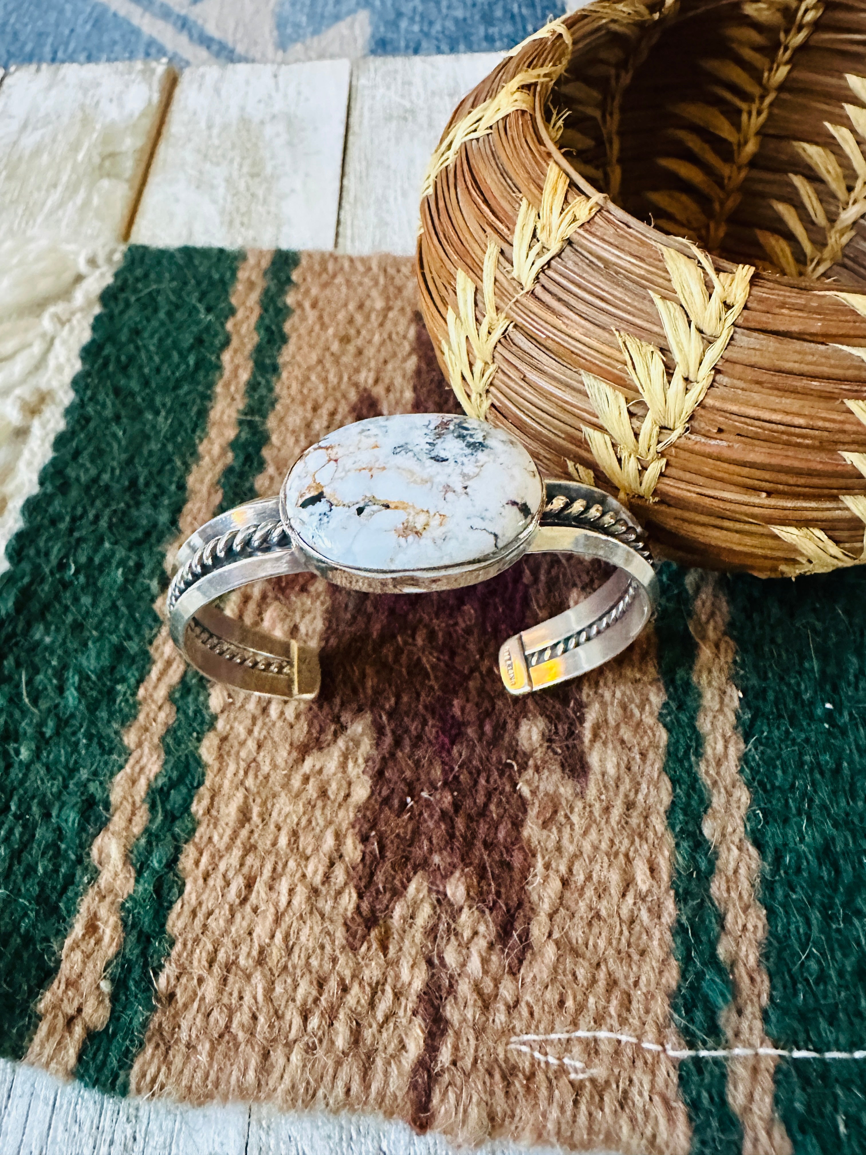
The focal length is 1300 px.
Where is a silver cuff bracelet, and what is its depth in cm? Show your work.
Pixel: (410, 545)
Edges: (178, 563), (642, 535)
Size in the image = √((642 - 178)² + (563 - 535)²) = 465 px
Actual size ≈ 5.8 cm
Distance from the camera = focal length · actual size / size in the image = 1300 · 5.8 / 465 = 16.2 cm
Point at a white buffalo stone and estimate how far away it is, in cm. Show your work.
Pixel: (412, 492)
Edges: (283, 501), (542, 485)
Size in the image = √((542 - 283)² + (501 - 485)²) = 259 px
Actual size ≈ 3.2 cm
Distance from the camera = focal length · actual size / size in the image = 1300 · 3.2 / 259 = 16.1 cm
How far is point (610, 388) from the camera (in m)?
0.16
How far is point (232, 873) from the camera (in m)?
0.18
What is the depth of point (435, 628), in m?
0.21
